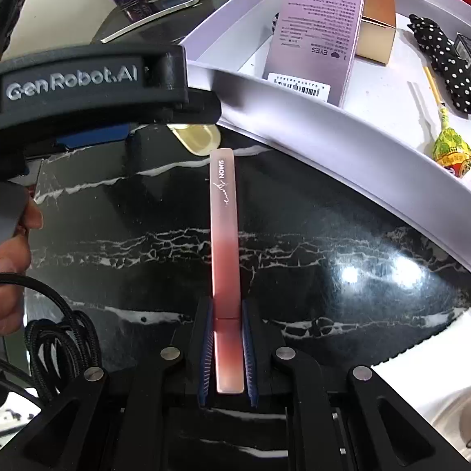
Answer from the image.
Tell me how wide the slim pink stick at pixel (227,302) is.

The breadth of the slim pink stick at pixel (227,302) is about 1.3 cm.

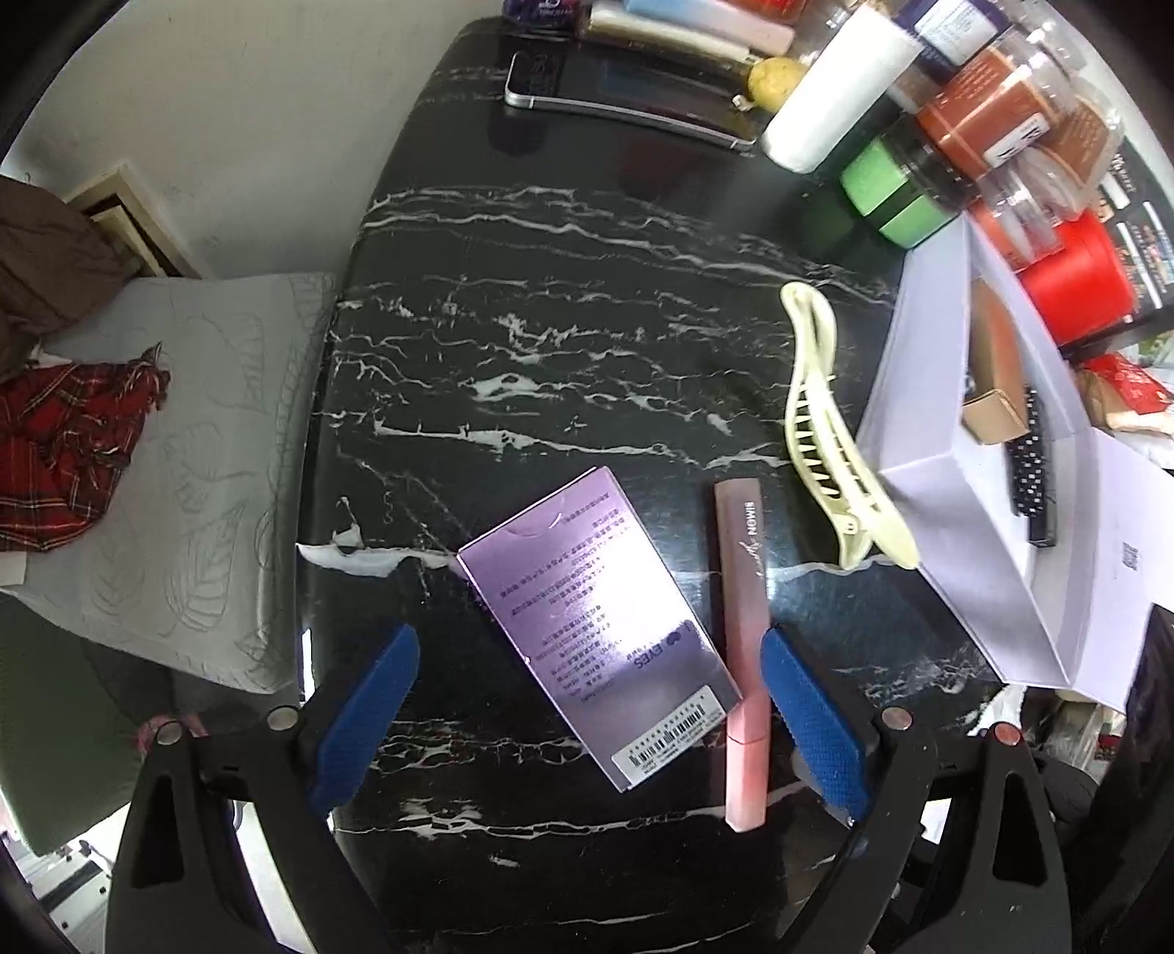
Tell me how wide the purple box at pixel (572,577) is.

The breadth of the purple box at pixel (572,577) is about 4.9 cm.

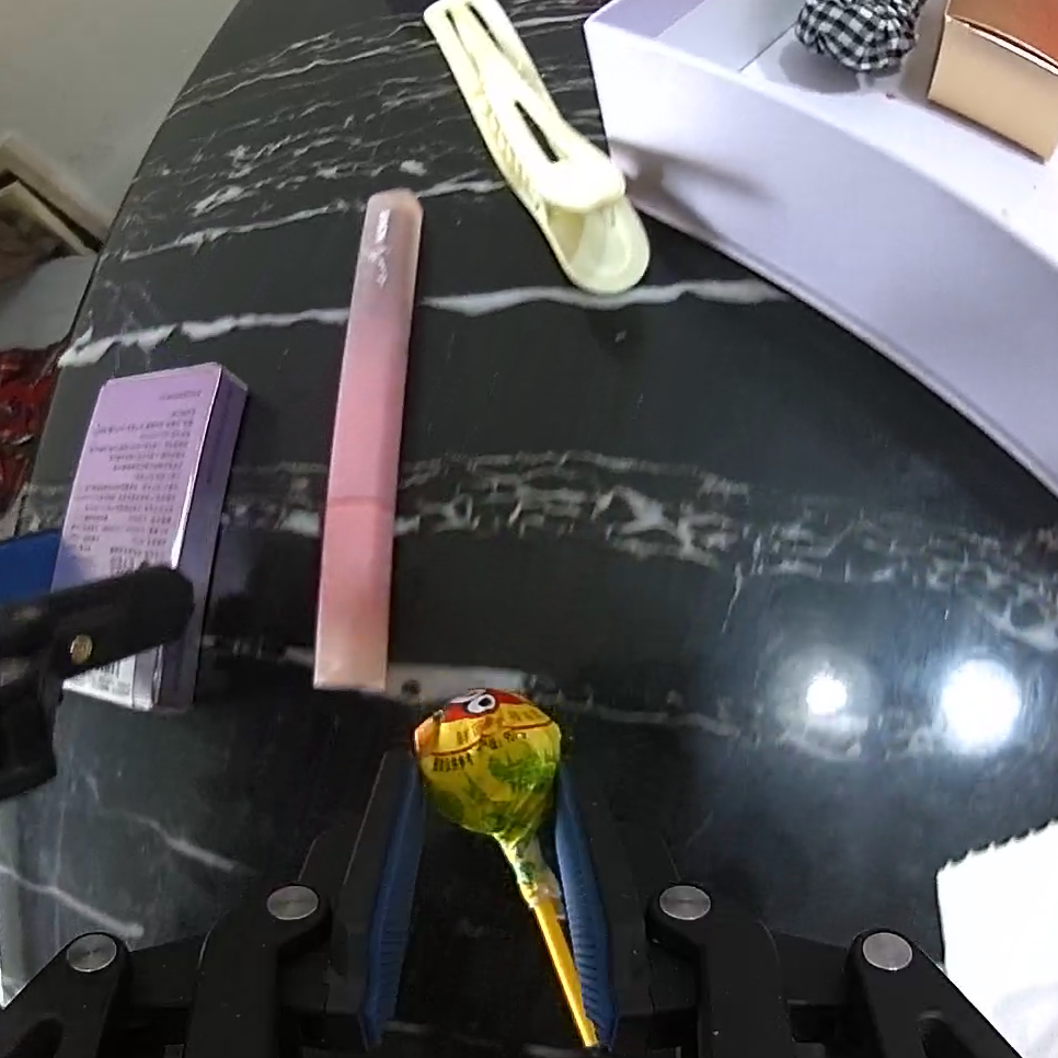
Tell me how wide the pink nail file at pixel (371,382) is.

The breadth of the pink nail file at pixel (371,382) is about 1.6 cm.

